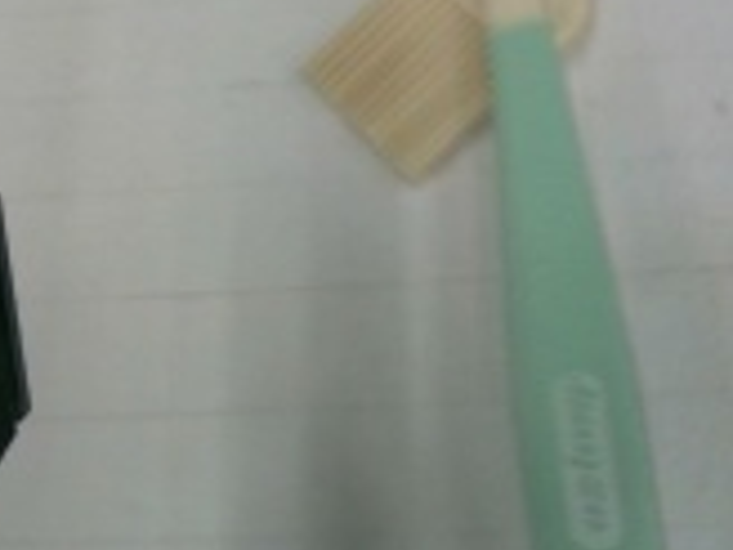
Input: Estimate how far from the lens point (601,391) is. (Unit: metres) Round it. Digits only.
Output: 0.15
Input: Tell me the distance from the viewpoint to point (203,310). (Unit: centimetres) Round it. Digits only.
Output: 17
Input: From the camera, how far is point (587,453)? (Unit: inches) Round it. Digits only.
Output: 6
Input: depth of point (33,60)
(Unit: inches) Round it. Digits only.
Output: 7
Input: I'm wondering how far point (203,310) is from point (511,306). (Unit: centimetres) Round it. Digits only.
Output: 5
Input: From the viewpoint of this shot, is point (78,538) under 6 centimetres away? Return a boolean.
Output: false
